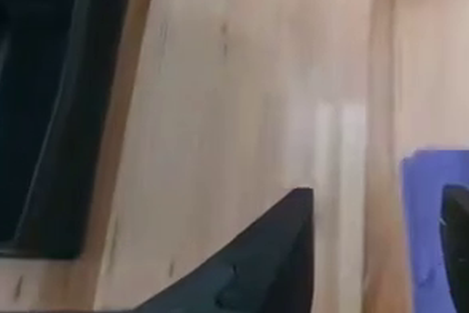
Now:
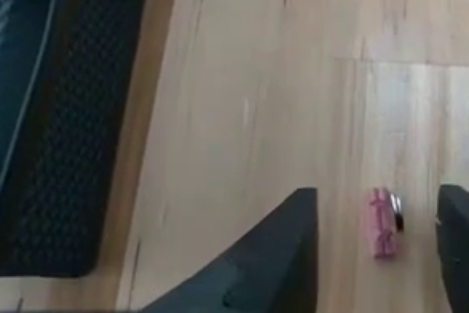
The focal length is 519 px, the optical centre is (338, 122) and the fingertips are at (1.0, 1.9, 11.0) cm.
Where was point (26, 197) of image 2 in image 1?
[49, 194]
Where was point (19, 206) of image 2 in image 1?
[43, 201]
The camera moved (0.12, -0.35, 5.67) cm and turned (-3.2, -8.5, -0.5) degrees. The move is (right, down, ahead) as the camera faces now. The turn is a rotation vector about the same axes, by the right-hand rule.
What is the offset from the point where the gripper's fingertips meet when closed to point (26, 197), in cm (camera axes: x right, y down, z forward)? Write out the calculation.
Same point in image 1: (49, 194)
Lens distortion: small
Without the rotation = (49, 194) rotated by (3.2, 8.5, 0.5) degrees = (144, 159)
Disparity in x = 144 - 26 = 118 px
Pixels from centre = 144 - 338 = -194 px
Depth = (focal length · move right - pixels from centre · move ahead) / disparity = (519 · 0.12 - (-194) · 5.67) / 118 = (62.28 - (-1099.98)) / 118 = 1162.26 / 118 = 9.8 cm
Right of the camera = (x - centre x) · depth / focal length = (26 - 338) · 9.8 / 519 = -5.9 cm
Down from the camera = (y - centre y) · depth / focal length = (197 - 122) · 9.8 / 519 = 1.4 cm
From the fingertips = (right, down, depth) - fingertips = (-5.9, 1.4, 9.8) - (1.0, 1.9, 11.0) = (-6.9, -0.5, -1.2) cm
Between the fingers? no
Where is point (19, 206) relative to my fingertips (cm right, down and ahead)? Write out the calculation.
Same point in image 1: (43, 201)
Lens distortion: small
Without the rotation = (43, 201) rotated by (3.2, 8.5, 0.5) degrees = (139, 165)
Disparity in x = 139 - 19 = 120 px
Pixels from centre = 139 - 338 = -199 px
Depth = (focal length · move right - pixels from centre · move ahead) / disparity = (519 · 0.12 - (-199) · 5.67) / 120 = (62.28 - (-1128.33)) / 120 = 1190.61 / 120 = 9.9 cm
Right of the camera = (x - centre x) · depth / focal length = (19 - 338) · 9.9 / 519 = -6.1 cm
Down from the camera = (y - centre y) · depth / focal length = (206 - 122) · 9.9 / 519 = 1.6 cm
From the fingertips = (right, down, depth) - fingertips = (-6.1, 1.6, 9.9) - (1.0, 1.9, 11.0) = (-7.1, -0.3, -1.1) cm
Between the fingers? no
